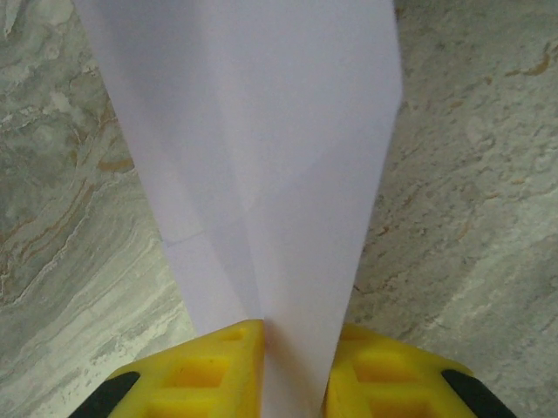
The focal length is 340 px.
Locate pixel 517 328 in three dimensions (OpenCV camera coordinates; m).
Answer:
(0.064, 0.033, 0.092)

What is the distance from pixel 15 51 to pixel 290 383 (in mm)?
145

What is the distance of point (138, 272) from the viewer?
11.6cm

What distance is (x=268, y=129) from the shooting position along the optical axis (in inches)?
4.08

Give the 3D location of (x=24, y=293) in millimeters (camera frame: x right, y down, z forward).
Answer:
(-97, 32, 127)

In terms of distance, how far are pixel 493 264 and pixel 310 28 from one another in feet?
0.28

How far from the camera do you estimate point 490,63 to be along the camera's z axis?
90 mm

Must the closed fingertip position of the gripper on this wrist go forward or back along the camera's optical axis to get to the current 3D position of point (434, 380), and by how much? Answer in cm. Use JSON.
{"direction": "back", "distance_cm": 3.3}

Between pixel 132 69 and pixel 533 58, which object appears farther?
pixel 132 69

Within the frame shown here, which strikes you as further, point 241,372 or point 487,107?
point 487,107

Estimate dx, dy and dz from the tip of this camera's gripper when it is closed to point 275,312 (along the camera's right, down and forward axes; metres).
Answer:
(-0.003, -0.006, 0.004)

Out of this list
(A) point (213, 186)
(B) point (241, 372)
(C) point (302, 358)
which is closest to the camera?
(B) point (241, 372)

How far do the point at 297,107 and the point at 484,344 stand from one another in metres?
0.09

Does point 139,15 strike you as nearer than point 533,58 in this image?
No

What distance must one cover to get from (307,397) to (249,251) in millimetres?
45

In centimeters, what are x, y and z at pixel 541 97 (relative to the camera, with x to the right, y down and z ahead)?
(6.7, -2.9, 8.8)

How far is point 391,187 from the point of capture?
0.319 ft

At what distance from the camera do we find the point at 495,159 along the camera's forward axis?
0.09 metres

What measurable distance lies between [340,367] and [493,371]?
0.190 ft

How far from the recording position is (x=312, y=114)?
100mm

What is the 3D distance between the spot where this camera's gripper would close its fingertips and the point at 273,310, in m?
0.009

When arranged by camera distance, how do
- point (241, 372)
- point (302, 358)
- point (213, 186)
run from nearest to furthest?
1. point (241, 372)
2. point (302, 358)
3. point (213, 186)

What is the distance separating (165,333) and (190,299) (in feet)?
0.05

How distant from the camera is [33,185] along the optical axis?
0.12m

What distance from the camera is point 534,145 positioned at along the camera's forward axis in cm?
8.9

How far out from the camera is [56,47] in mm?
118

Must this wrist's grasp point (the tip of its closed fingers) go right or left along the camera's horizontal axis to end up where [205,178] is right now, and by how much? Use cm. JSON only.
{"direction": "left", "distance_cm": 2.6}
